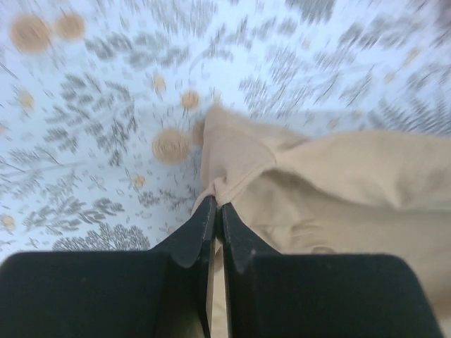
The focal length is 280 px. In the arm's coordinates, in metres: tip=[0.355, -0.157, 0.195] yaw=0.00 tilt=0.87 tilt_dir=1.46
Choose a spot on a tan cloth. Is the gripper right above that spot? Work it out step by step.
Tan cloth: pixel (359, 191)
Where the gripper would land: (199, 185)
Error right in the image: about 0.141 m
Error up in the image: about -0.001 m
Image right, in the arm's axes = (cos(yaw), sin(yaw)) = (cos(0.00), sin(0.00)) = (1.000, 0.000)
Image up, in the arm's axes = (-sin(yaw), cos(yaw)) = (0.000, 1.000)
Move = error right * image right + error up * image up = 0.141 * (1.000, 0.000) + (-0.001) * (0.000, 1.000) = (0.141, -0.001) m
New position = tip + move = (0.355, -0.157) + (0.141, -0.001) = (0.496, -0.158) m
Distance to move = sqrt(0.141^2 + (-0.001)^2) = 0.141 m
Lined up (within 0.02 m)? 0.141 >= 0.02, so no
